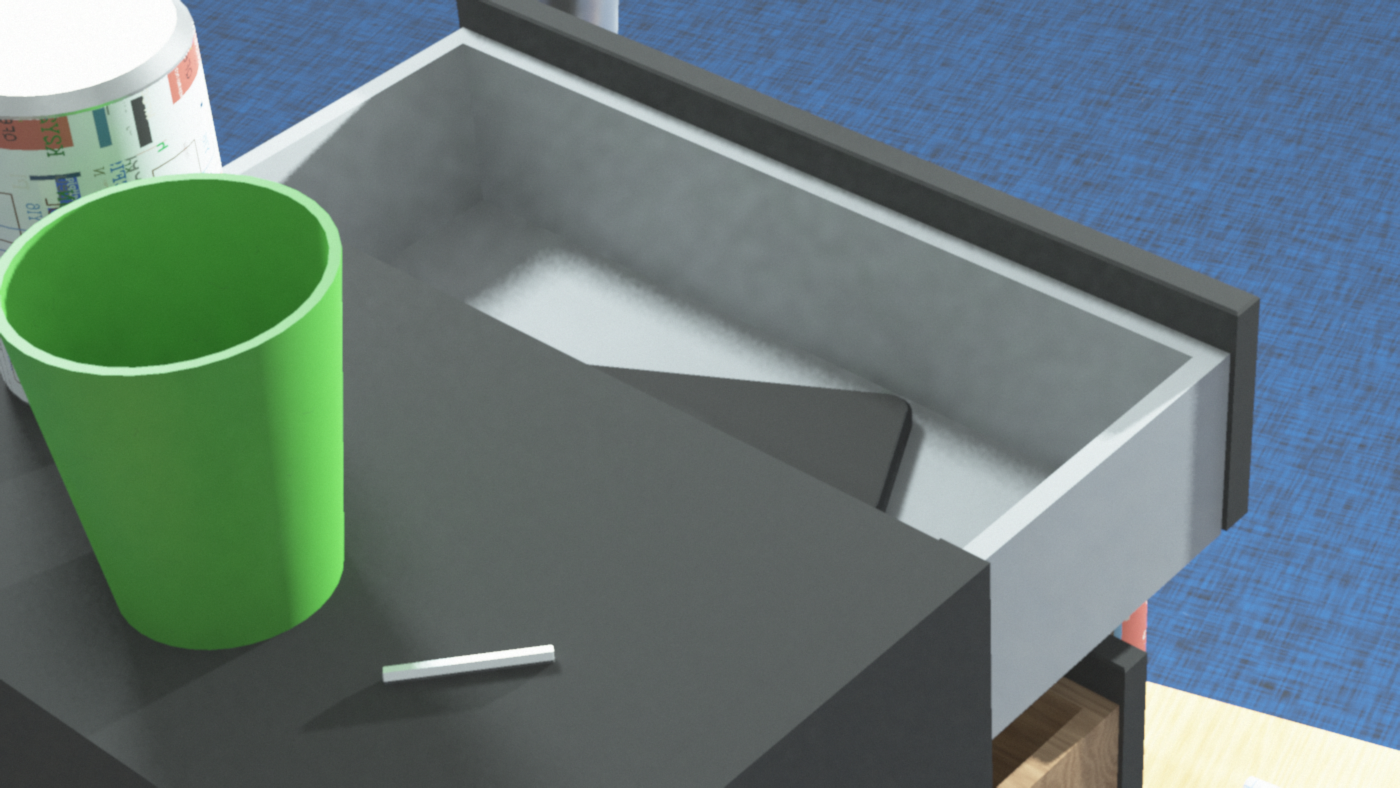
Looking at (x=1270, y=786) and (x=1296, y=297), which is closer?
(x=1270, y=786)

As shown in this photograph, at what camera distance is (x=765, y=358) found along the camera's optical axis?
3.396ft

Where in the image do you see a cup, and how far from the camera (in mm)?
[204, 439], 725 mm

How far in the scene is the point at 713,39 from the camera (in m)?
3.402

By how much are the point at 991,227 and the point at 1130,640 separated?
36.4cm

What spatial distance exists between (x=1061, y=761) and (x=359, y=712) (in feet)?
0.861

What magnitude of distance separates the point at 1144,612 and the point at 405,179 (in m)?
0.387

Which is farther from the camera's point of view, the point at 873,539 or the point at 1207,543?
the point at 1207,543

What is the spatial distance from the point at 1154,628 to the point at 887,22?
1.064 meters

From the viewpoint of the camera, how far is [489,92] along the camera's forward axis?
1090 mm

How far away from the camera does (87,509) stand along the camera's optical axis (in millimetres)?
755

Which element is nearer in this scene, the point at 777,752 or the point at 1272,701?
the point at 777,752

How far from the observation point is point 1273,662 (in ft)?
8.272

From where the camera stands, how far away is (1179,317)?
91.4cm

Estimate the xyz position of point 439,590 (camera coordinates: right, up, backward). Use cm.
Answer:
(-6.9, -5.2, -79.0)

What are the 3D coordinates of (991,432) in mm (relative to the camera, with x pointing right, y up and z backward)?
(97, -13, -990)

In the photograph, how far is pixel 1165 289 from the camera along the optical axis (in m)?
0.912

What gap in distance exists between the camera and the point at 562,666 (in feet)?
2.505
